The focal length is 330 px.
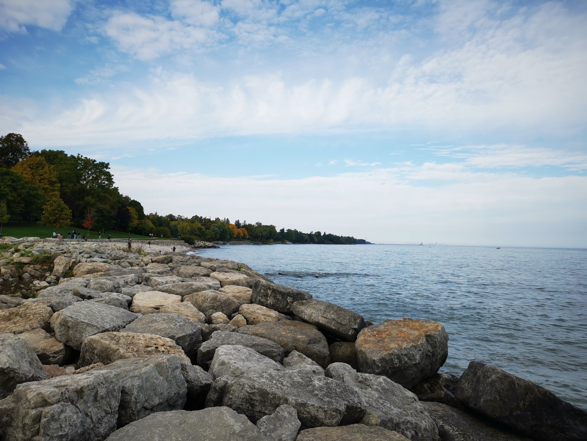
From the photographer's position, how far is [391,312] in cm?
1697

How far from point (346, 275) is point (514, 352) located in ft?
75.0

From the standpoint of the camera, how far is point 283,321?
27.8 feet

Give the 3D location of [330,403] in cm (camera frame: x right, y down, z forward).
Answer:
(47, 233, 421)

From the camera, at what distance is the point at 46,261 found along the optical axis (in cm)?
1778

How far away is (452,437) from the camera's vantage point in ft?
16.8

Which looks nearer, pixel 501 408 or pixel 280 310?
pixel 501 408

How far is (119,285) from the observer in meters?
10.8

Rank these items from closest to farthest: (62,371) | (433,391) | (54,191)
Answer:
(62,371) → (433,391) → (54,191)

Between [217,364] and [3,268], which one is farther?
[3,268]

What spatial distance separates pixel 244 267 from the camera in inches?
1000

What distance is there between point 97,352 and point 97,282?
5905mm

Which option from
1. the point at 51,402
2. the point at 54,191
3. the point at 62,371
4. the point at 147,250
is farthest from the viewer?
the point at 54,191

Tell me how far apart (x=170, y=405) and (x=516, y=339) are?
13578 millimetres

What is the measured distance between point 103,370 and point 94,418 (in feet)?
2.34

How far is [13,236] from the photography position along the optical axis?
44.5 m

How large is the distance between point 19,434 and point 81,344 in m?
2.96

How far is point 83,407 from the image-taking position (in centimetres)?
321

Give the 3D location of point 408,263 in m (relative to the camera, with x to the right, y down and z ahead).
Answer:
(19.61, 7.38, 56.09)

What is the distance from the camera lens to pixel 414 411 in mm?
5055

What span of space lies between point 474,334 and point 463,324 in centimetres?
161

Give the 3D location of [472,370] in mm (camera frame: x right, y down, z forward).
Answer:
(3378, 2827, 6219)

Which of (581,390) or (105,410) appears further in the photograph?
(581,390)
